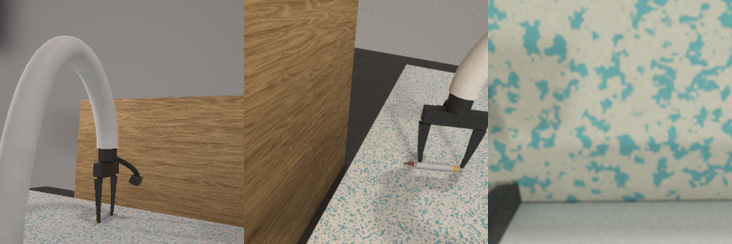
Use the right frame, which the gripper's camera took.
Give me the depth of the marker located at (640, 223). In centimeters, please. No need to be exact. approx. 13 cm
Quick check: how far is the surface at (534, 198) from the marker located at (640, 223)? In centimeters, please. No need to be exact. approx. 4 cm
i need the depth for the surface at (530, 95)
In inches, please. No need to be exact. approx. 5 in
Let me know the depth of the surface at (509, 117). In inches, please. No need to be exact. approx. 5 in
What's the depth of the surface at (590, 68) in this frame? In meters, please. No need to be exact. approx. 0.12 m
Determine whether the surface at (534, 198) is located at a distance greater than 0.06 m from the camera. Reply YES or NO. YES
